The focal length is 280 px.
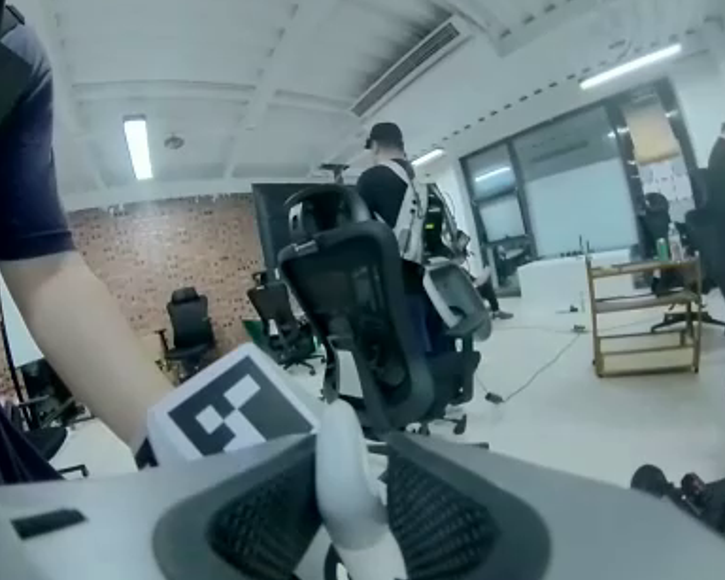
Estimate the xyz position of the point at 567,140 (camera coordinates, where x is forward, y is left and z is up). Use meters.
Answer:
(3.321, -2.967, 2.137)

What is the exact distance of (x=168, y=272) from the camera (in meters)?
3.239

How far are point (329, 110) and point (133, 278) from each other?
10.315ft

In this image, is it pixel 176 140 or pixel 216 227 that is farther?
pixel 216 227

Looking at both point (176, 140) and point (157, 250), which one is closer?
point (176, 140)

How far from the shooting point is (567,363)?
1818 mm

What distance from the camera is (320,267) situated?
2.970 feet

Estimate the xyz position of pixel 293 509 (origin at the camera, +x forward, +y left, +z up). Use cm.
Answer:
(7.7, 2.2, -7.0)

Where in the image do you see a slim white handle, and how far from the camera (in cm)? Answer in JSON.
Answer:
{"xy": [344, 509], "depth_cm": 8.1}

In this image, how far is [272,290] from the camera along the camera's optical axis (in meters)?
2.780

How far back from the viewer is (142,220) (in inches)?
120.99

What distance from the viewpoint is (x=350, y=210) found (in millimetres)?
795

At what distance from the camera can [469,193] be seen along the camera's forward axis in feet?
15.489

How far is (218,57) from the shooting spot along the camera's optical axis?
178.1 centimetres

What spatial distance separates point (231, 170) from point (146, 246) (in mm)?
1543

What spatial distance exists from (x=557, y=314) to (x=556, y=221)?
1.654m

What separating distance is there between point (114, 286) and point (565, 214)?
6218 mm

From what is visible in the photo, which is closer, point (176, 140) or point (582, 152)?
point (176, 140)
